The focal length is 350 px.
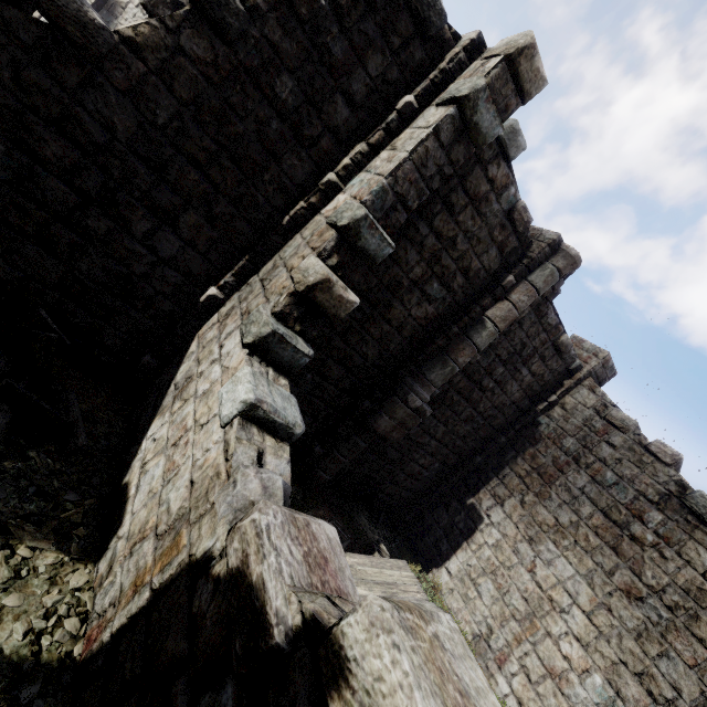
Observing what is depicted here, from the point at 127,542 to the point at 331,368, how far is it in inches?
195

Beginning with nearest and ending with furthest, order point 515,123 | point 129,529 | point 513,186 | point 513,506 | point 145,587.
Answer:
1. point 145,587
2. point 129,529
3. point 515,123
4. point 513,186
5. point 513,506

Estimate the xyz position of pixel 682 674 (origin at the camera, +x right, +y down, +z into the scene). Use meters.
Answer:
(6.27, 6.12, 6.74)

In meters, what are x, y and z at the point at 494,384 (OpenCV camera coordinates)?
(4.02, 0.90, 10.08)

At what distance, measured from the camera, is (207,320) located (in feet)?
20.0

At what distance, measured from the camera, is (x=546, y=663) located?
7906mm

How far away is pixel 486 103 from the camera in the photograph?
4.98 metres

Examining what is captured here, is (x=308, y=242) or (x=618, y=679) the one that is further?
(x=618, y=679)

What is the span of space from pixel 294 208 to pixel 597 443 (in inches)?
389

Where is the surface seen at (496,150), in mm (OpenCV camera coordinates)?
(2697, -3821, 6664)

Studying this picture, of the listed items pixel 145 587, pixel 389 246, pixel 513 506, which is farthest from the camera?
pixel 513 506

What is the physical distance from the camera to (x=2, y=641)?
107 inches

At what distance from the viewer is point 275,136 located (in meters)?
5.34

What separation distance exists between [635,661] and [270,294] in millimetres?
10113

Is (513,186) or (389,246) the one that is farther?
(513,186)

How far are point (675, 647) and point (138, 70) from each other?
43.6ft

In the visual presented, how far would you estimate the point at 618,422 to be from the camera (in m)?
9.66

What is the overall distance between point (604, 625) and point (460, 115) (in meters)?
10.5

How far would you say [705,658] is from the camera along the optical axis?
668 centimetres

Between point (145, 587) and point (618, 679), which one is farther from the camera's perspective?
point (618, 679)

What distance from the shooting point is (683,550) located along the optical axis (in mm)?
7617

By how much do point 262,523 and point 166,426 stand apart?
2.74 metres

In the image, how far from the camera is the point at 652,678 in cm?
692
